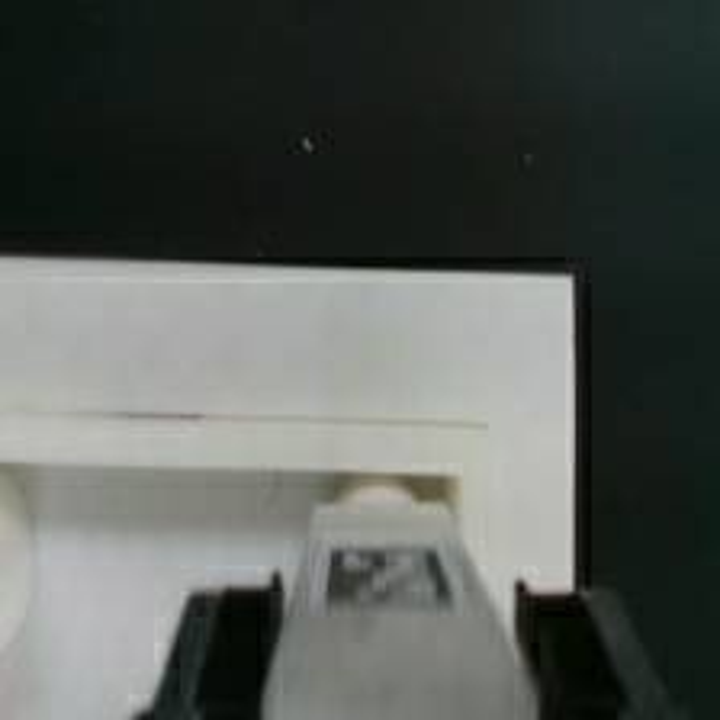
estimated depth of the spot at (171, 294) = 119 mm
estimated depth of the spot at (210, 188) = 147 mm
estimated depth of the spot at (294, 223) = 147 mm
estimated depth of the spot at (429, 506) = 125 mm
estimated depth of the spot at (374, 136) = 148 mm
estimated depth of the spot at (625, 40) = 149 mm
